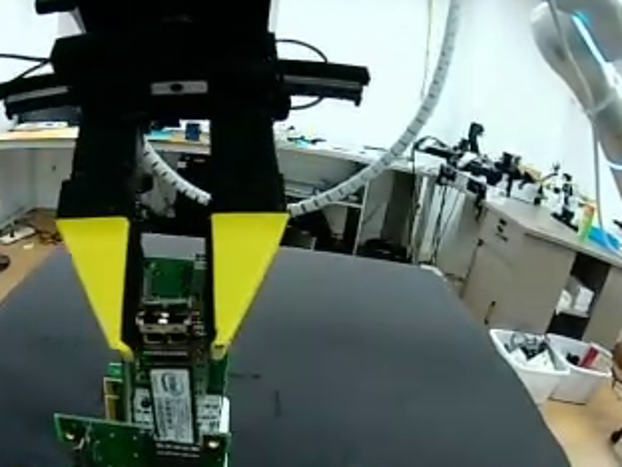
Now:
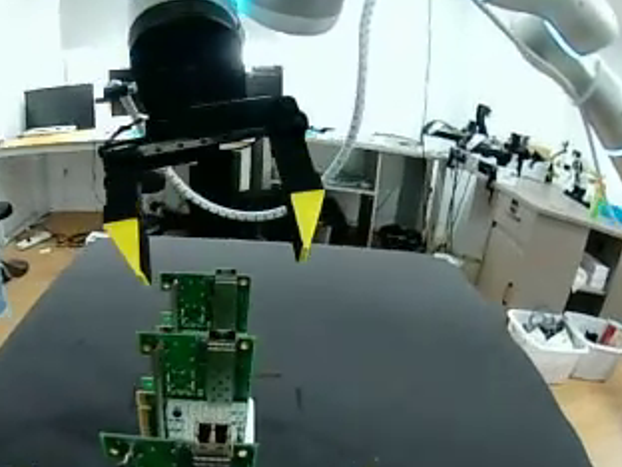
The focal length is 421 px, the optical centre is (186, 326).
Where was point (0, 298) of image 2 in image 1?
out of view
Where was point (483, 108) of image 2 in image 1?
[476, 127]
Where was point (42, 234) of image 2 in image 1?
[26, 230]
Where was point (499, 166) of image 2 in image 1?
[488, 185]
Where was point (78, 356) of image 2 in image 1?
[50, 346]
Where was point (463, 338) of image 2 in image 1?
[449, 348]
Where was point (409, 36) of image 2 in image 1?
[406, 53]
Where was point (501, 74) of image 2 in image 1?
[496, 94]
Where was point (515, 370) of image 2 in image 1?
[502, 382]
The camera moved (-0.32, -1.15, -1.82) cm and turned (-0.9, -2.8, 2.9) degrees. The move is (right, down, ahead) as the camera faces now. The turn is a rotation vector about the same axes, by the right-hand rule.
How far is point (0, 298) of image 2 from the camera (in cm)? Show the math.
In image 1: out of view, so can't triangulate
Depth ≈ 198.0 cm
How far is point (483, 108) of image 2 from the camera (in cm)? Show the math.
In image 1: (476, 127)
Lens distortion: too large to triangulate
Depth ≈ 159.5 cm
